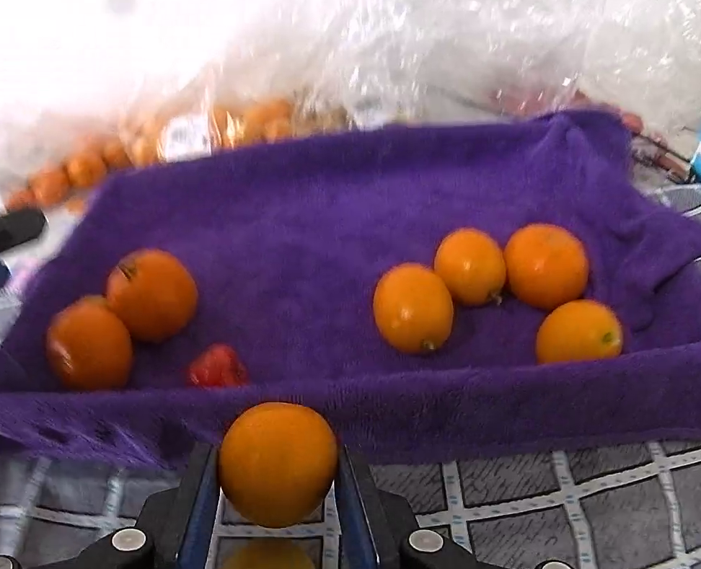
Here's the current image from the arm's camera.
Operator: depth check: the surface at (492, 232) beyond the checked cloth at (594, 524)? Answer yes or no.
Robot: Yes
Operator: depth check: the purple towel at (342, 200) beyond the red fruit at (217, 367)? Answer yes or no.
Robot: Yes
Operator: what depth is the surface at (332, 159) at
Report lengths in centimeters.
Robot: 29.0 centimeters
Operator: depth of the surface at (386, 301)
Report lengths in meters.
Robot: 0.175 meters
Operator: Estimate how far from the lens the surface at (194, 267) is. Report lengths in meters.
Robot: 0.243 meters
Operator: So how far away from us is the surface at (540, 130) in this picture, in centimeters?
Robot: 27.8 centimeters
